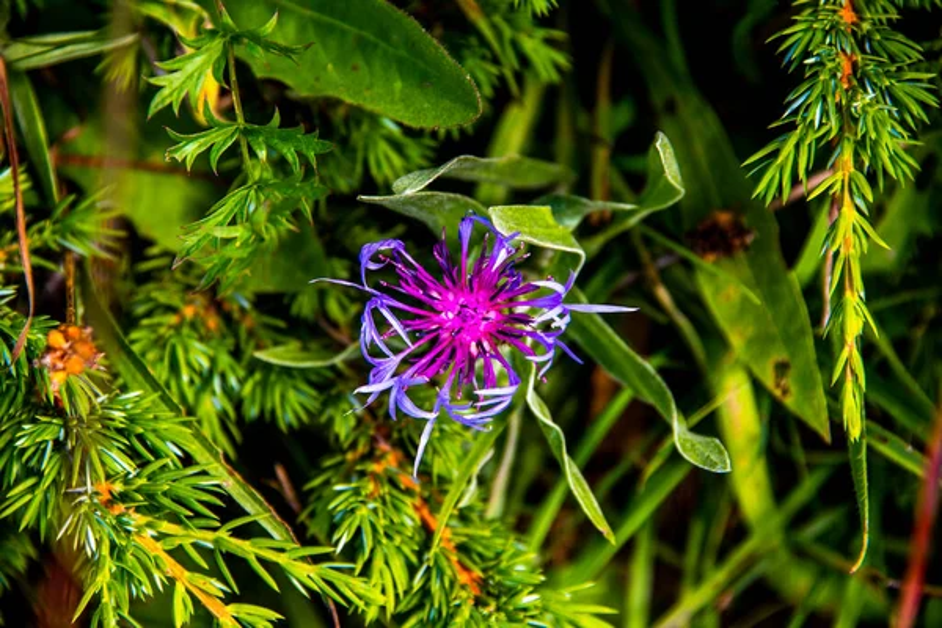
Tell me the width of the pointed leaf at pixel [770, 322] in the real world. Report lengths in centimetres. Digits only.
1.6

